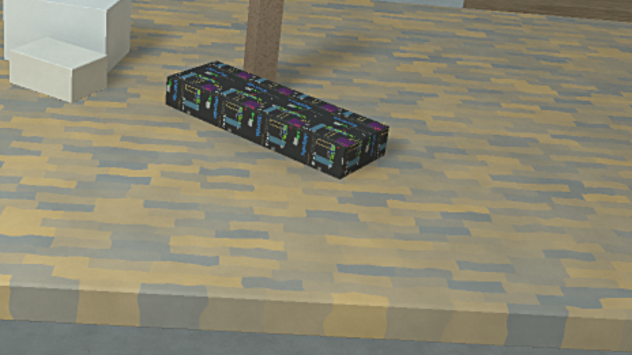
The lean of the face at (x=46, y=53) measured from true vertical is 88°.
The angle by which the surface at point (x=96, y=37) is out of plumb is 0°.
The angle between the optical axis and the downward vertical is 63°.
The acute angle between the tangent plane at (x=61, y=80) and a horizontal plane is 90°.
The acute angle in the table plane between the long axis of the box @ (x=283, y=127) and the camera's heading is 58°.
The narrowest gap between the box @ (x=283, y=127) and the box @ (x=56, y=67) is 6.6 cm.
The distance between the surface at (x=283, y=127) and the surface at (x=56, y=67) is 22.3 cm.
